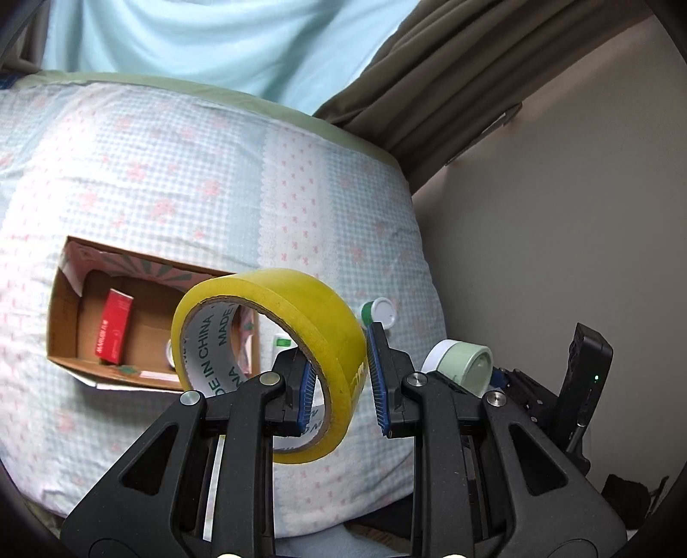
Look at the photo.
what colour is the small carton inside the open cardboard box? red with white lettering
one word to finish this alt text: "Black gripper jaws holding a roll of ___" tape
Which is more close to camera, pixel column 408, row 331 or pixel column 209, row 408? Pixel column 209, row 408
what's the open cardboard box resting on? a checked, flower-patterned cloth
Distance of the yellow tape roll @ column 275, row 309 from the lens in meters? 0.085 metres
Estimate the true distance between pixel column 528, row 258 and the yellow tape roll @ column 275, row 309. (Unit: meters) 0.808 metres
